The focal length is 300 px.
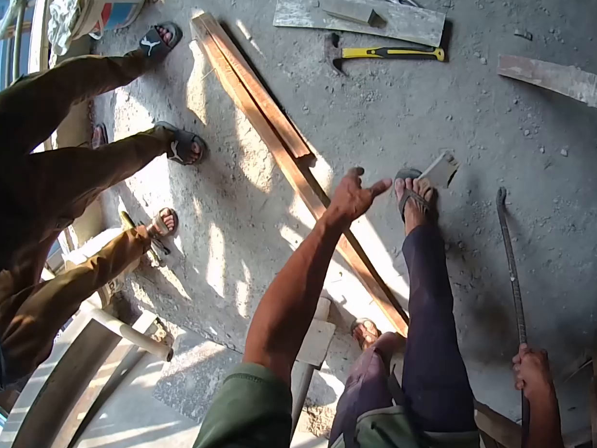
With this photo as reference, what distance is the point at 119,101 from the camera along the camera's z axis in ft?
3.430

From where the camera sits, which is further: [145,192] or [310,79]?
[145,192]

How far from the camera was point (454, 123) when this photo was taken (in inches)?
27.75

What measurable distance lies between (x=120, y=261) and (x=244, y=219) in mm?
559

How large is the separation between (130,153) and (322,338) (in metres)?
0.863

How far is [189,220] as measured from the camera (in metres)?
1.194

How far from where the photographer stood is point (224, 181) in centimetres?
104.3

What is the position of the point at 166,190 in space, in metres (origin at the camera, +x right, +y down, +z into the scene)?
(-0.564, -0.140, 1.165)

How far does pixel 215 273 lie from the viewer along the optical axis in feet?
4.239

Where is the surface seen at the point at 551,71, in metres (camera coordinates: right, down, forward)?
(0.478, -0.318, 0.371)

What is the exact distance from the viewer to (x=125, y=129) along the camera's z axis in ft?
3.596

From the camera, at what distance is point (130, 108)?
103.9 cm

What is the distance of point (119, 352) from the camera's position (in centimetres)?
133.2

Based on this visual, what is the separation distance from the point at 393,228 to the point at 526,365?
60.5cm

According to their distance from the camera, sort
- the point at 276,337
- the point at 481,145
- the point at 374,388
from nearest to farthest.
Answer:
1. the point at 276,337
2. the point at 374,388
3. the point at 481,145

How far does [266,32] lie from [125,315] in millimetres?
1830

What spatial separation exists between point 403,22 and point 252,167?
2.088ft

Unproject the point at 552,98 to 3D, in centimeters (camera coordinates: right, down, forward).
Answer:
(68.4, -37.0, 54.8)

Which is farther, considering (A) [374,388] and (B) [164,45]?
(B) [164,45]

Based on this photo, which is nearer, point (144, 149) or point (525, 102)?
point (525, 102)

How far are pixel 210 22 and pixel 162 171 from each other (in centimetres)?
61.5

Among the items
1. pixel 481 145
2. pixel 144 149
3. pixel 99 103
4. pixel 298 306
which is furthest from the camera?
pixel 99 103

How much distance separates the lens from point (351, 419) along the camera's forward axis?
49.6 centimetres
